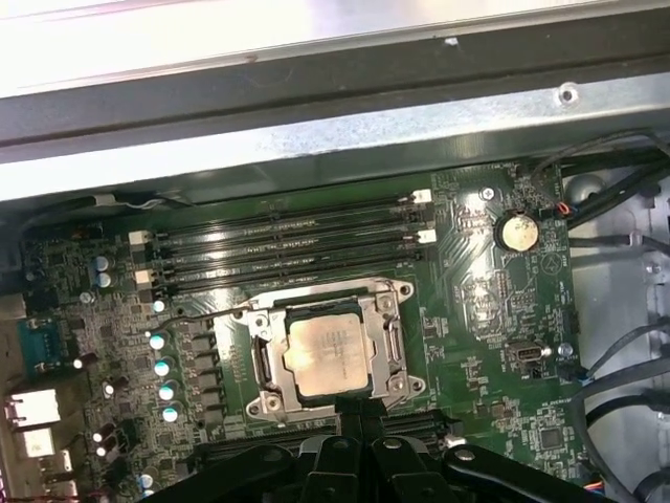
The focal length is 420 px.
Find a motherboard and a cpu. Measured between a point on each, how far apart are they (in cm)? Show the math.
Motherboard: pixel (482, 272), depth ≈ 23.7 cm
Cpu: pixel (327, 353), depth ≈ 23.0 cm
Gap across the image ≈ 9.9 cm
Depth gap = 23.7 − 23.0 = 0.7 cm
Distance = √(gap across the image² + depth gap²) = √(9.9² + 0.7²) = 9.9 cm
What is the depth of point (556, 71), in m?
0.081
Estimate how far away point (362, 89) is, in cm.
8.0
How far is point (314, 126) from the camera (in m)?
0.081
